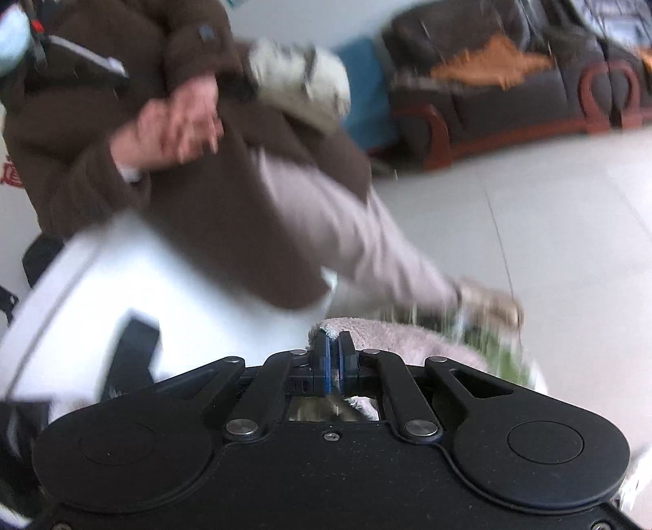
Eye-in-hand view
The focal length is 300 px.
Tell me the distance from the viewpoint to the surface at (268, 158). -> 0.547 m
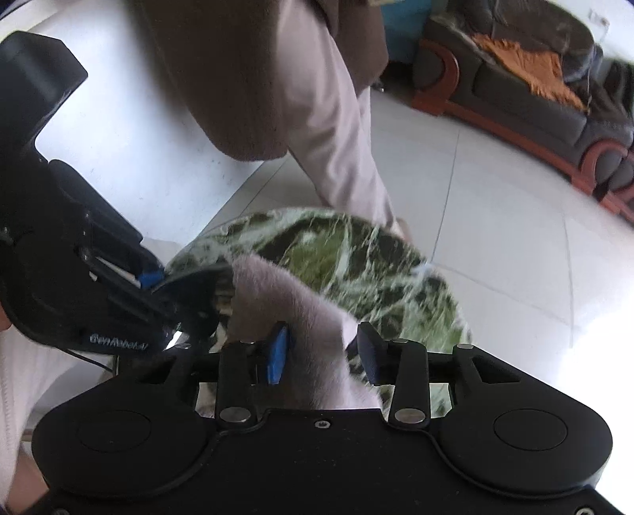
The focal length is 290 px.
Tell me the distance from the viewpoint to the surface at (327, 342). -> 0.120 m
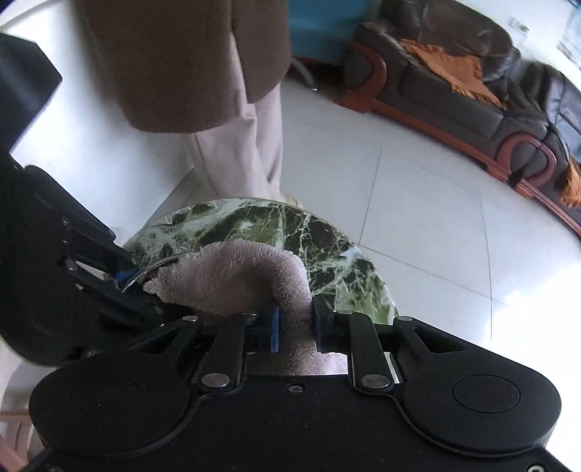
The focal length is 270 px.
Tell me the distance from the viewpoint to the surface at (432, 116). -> 1.194 m
